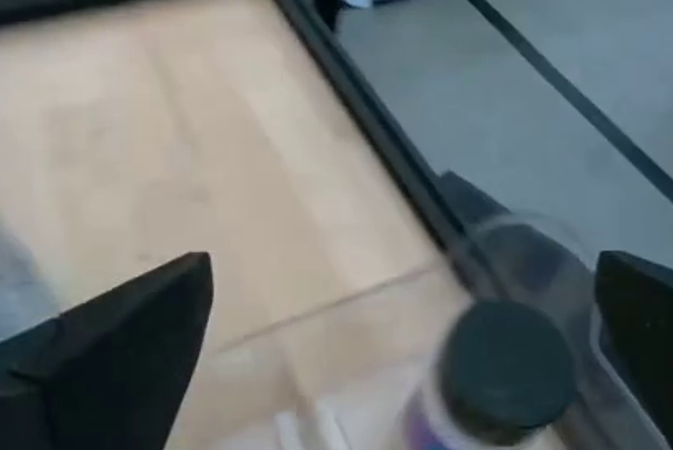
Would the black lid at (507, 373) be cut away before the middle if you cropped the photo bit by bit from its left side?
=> no
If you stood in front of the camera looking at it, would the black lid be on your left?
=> yes
